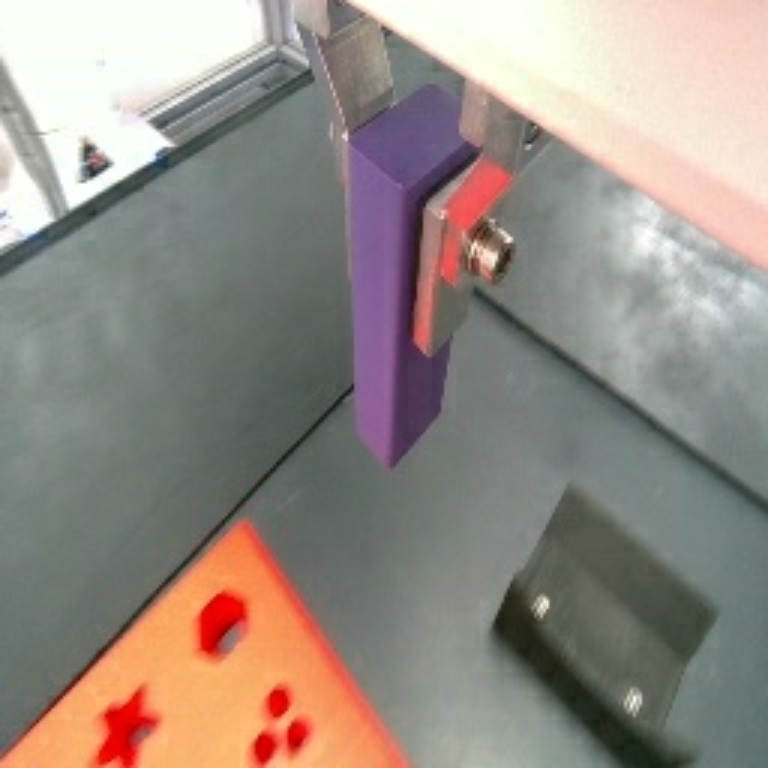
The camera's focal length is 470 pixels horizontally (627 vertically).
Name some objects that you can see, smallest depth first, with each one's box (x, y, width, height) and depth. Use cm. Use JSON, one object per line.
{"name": "orange shape board", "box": [3, 522, 405, 246], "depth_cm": 30.8}
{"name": "black metal bracket", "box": [495, 489, 222, 279], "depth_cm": 36.4}

